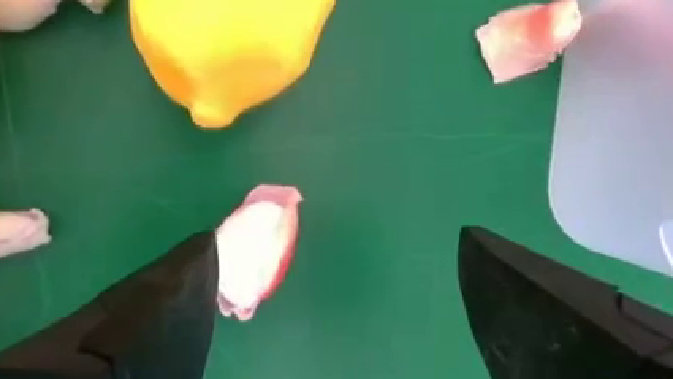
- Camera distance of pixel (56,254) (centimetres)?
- Somewhere near 13.0cm.
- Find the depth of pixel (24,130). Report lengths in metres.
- 0.129m.
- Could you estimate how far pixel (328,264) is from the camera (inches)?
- 6.0in, roughly.
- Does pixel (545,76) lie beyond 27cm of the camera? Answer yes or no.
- no
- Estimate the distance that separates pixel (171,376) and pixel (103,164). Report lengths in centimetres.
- Just about 7.8cm.
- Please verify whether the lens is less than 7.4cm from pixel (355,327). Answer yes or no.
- no
